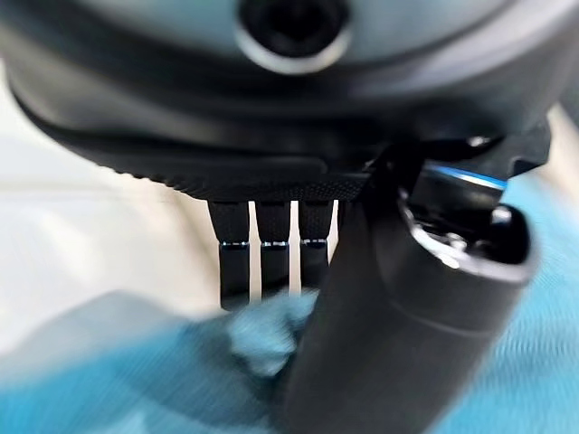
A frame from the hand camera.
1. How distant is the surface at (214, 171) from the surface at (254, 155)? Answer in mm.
12 millimetres
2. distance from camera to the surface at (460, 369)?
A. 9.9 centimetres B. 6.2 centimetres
B. 6.2 centimetres
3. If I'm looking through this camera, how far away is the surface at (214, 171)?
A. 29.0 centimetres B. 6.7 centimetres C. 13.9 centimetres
B. 6.7 centimetres
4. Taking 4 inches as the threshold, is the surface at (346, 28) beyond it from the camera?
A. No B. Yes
A. No
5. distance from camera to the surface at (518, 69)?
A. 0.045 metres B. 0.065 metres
A. 0.045 metres
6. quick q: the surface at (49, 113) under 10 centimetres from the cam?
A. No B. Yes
B. Yes
